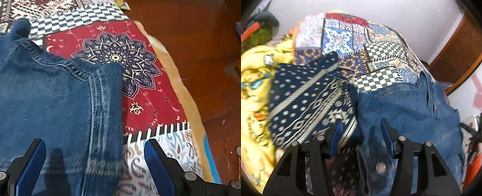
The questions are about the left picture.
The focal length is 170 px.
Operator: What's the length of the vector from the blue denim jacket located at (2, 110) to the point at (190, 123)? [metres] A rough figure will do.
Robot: 0.22 metres
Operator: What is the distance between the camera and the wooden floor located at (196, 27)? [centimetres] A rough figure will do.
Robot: 108 centimetres
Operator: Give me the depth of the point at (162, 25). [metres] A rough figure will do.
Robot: 1.08 metres
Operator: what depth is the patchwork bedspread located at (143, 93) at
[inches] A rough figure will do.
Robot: 7 inches
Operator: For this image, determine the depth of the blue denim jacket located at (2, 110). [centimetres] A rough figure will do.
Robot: 16 centimetres
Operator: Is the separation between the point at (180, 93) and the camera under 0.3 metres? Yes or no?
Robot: yes
